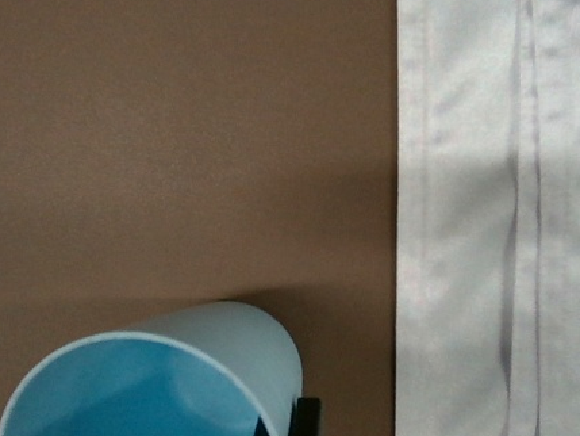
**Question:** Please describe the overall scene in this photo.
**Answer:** A light-coloured cup with a blue interior appears at the lower left against a plain brown surface, with small dark parts beside it at the bottom edge. Pale, whitish fabric with vertical seams and folds runs along the right side. The lighting is rather dim, and soft shadows fall across the scene.

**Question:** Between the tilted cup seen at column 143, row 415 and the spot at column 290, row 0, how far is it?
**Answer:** 162 mm

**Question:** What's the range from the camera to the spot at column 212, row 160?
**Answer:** 204 mm

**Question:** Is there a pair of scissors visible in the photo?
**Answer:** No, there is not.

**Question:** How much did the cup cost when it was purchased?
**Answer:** The photo cannot show that.

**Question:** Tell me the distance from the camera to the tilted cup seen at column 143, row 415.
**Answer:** 192 mm

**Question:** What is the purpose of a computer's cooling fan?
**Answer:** A cooling fan moves air through the computer to carry heat away from its components.

